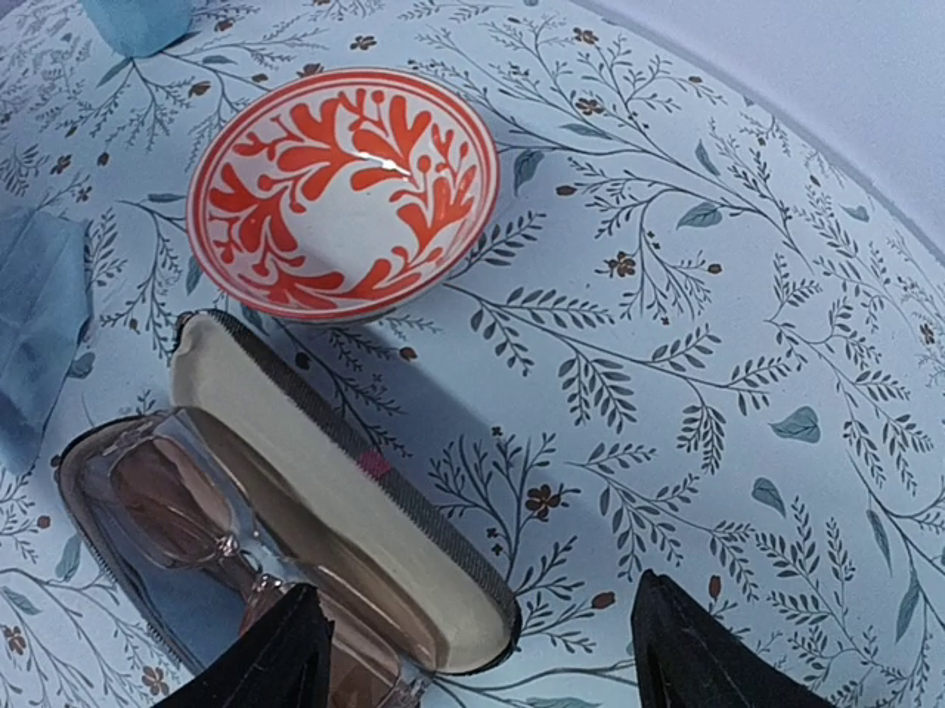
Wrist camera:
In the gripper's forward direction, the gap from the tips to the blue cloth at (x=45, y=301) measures 0.13 m.
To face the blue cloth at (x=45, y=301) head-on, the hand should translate 0.23 m left and 0.03 m up.
